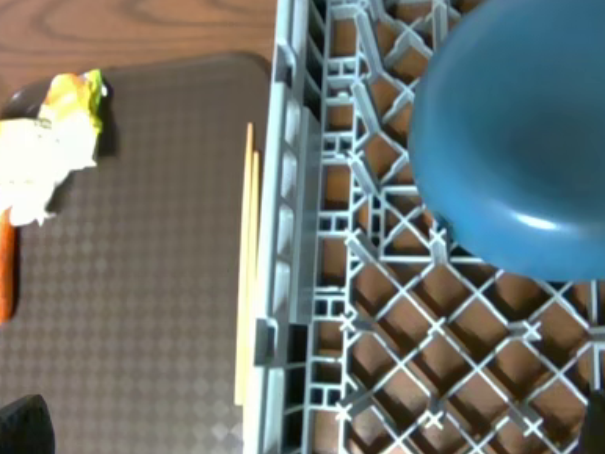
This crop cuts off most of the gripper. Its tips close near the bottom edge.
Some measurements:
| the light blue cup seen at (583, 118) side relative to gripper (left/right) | right |
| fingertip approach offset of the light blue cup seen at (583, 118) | 0.212 metres |
